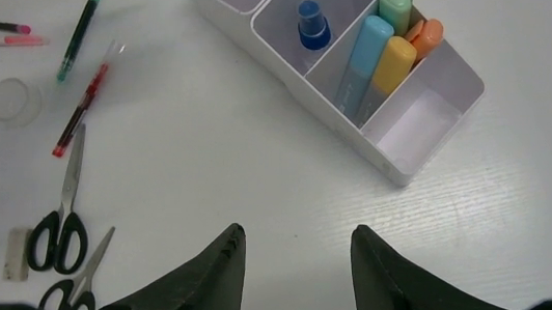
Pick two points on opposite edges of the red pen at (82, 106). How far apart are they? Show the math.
True size ≈ 14.0 cm
Edges: (54, 156), (119, 43)
Size in the image = √((119 - 54)² + (156 - 43)²) = 130 px
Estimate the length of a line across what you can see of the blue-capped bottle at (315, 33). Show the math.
True size ≈ 2.4 cm
Edges: (299, 35), (331, 32)
Size in the image = √((331 - 299)² + (35 - 32)²) = 32 px
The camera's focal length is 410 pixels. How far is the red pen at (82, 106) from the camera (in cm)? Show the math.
Depth = focal length · true size / size in the image = 410 · 14.0 / 130 = 44.2 cm
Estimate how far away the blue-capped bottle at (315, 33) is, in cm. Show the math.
Depth = focal length · true size / size in the image = 410 · 2.4 / 32 = 30.8 cm
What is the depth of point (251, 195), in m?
0.391
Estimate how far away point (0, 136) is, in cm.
45.2
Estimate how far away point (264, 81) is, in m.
0.410
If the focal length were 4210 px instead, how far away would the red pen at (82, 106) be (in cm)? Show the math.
Depth = focal length · true size / size in the image = 4210 · 14.0 / 130 = 453.4 cm
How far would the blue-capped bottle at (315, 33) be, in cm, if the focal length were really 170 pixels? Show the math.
Depth = focal length · true size / size in the image = 170 · 2.4 / 32 = 12.8 cm
